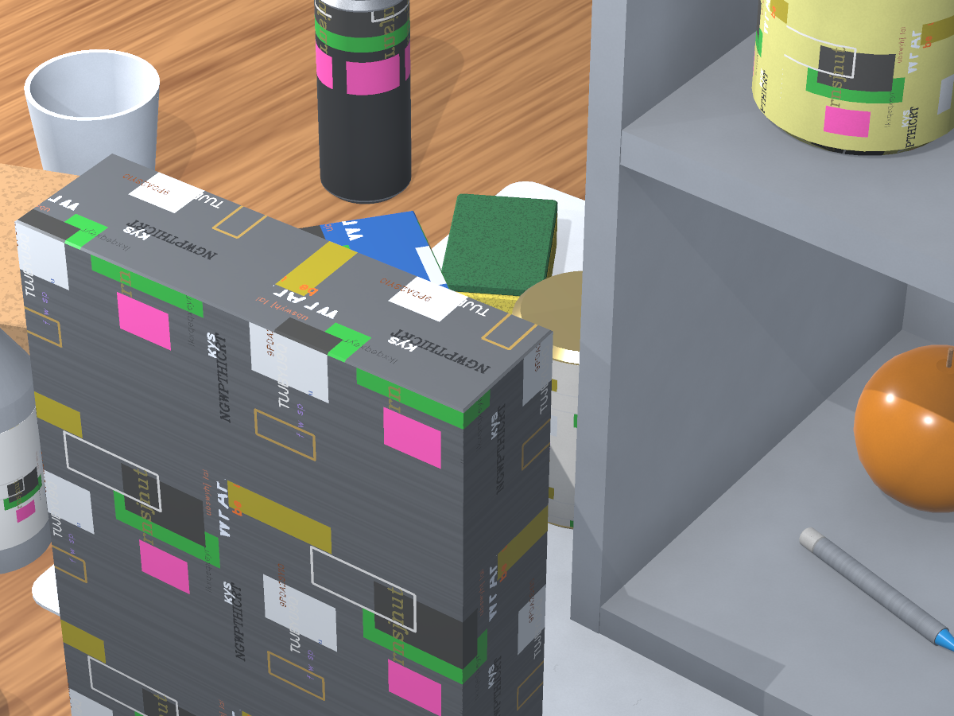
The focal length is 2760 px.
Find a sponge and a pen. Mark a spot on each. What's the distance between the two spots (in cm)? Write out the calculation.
Sponge: pixel (500, 247), depth ≈ 149.7 cm
Pen: pixel (877, 589), depth ≈ 129.0 cm
Gap across the image ≈ 24.2 cm
Depth gap = 149.7 - 129.0 = 20.7 cm
Straight-line distance = sqrt(gap across the image^2 + depth gap^2) = sqrt(24.2^2 + 20.7^2) = 31.8 cm
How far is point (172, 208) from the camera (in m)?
1.027
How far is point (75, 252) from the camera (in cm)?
100.9
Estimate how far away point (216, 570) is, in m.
1.060
